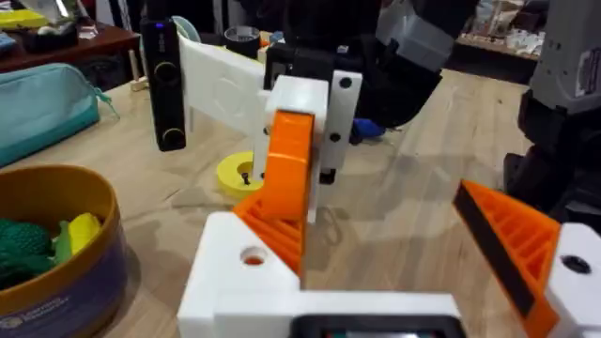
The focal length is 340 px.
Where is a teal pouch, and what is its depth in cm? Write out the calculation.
Location: (49, 102)
Edges: (27, 70), (58, 141)
Span in pixels = √((58 − 27)² + (141 − 70)²) = 77 px
Physical span ≈ 10.5 cm
Distance = focal length × physical span ÷ span in pixels = 340 × 10.5 ÷ 77 = 46.4 cm
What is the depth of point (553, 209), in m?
0.388
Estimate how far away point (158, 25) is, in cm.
26.0
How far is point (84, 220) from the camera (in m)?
0.299
